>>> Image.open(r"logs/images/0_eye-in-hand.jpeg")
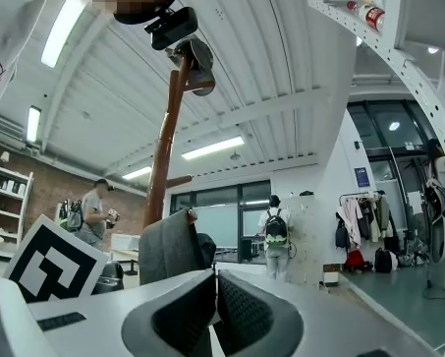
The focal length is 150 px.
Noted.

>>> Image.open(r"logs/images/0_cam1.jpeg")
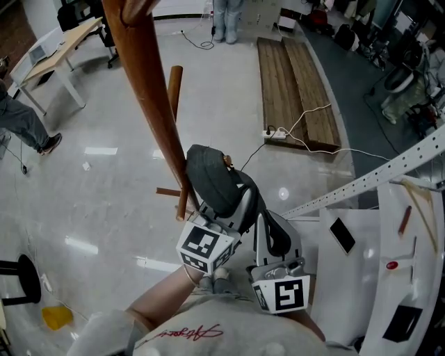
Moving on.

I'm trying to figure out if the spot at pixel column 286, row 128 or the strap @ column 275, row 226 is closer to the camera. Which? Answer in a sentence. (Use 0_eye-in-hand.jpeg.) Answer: In the comparison between the spot at pixel column 286, row 128 and the strap @ column 275, row 226, the closer to the camera is the strap @ column 275, row 226.
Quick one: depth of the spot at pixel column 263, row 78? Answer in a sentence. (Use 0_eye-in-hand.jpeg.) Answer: The image puts the spot at pixel column 263, row 78 at a depth of 1.74 m.
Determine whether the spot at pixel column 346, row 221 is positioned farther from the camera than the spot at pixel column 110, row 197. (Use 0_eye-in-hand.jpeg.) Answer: No
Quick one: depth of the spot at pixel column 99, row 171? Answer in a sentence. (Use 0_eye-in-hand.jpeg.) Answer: Along the camera's viewing axis, the spot at pixel column 99, row 171 is 3.68 m out.
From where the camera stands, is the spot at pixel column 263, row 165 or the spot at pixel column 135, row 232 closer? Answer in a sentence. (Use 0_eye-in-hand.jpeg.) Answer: Looking at the spot at pixel column 263, row 165 and the spot at pixel column 135, row 232, what sits nearer the lens is the spot at pixel column 263, row 165.
